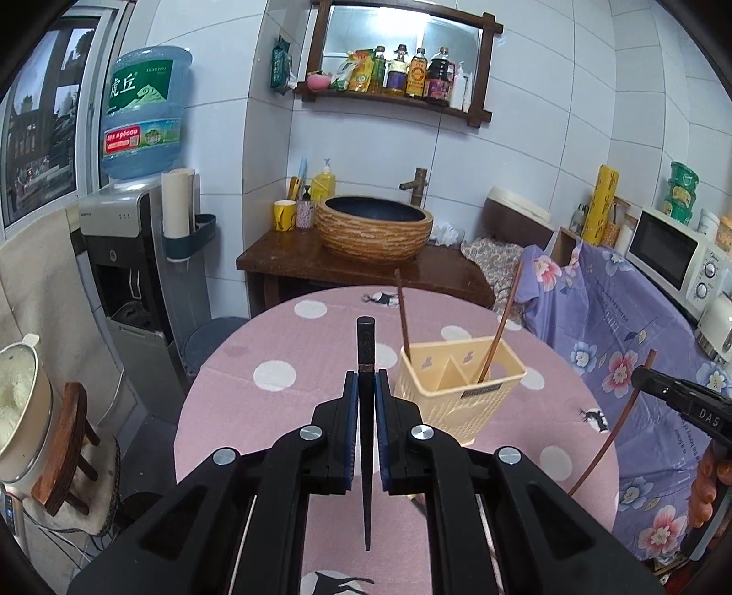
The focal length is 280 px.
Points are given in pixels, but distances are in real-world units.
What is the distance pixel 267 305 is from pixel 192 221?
0.38 metres

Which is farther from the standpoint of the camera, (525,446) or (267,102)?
(267,102)

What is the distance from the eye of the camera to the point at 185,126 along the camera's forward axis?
1.942 ft

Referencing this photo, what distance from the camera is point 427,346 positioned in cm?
30.4

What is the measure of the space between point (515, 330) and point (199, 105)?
1.09 metres

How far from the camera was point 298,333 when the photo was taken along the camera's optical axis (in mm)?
523

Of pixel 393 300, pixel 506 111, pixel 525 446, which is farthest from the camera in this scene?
pixel 506 111

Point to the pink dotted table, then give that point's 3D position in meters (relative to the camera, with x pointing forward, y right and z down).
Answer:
(275,339), at (0.501, -0.170, 0.060)

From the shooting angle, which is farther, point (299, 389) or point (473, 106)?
point (473, 106)

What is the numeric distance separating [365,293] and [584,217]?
107.6cm

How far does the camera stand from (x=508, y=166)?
3.166 feet

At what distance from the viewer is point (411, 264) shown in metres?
0.87

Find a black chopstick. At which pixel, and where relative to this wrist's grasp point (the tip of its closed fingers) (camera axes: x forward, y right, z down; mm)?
(366, 348), offset (-11, 0, -17)

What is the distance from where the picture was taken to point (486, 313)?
2.238 ft

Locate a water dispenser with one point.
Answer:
[133, 256]

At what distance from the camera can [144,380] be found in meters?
0.79

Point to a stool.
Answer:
(69, 449)

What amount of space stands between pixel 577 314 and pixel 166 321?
132.8 cm

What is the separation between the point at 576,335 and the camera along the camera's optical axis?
813 millimetres

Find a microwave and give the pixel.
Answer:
(673, 252)

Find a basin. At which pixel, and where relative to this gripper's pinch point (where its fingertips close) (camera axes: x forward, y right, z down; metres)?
(375, 229), offset (0.600, 0.025, -0.241)

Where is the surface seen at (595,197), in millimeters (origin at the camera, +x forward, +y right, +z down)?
(804, 951, -454)

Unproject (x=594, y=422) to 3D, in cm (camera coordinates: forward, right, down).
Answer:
(38.2, 45.2, 22.9)
